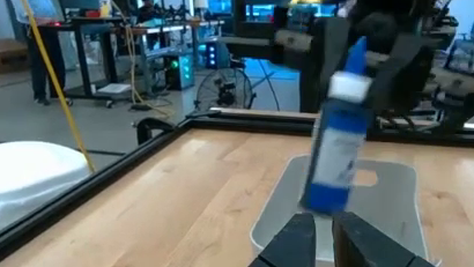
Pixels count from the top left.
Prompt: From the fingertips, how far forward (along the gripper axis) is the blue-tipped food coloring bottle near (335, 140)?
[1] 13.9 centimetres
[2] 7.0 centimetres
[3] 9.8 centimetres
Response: 1

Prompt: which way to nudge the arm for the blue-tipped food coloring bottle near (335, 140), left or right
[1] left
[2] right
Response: 2

